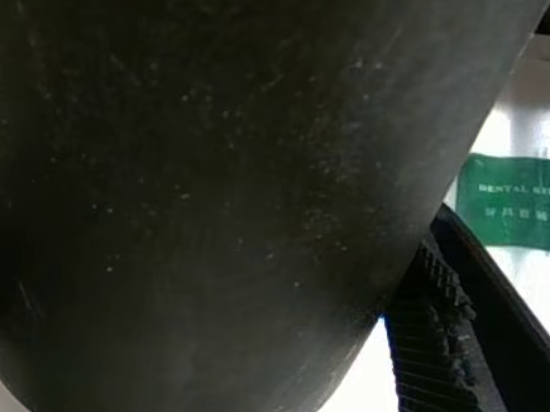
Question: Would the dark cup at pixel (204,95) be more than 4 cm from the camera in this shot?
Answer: yes

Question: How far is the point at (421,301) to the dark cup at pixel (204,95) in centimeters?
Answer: ~6.0 cm

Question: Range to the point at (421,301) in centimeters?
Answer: ~12.0 cm

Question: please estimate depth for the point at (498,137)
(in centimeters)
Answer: ~22.4 cm

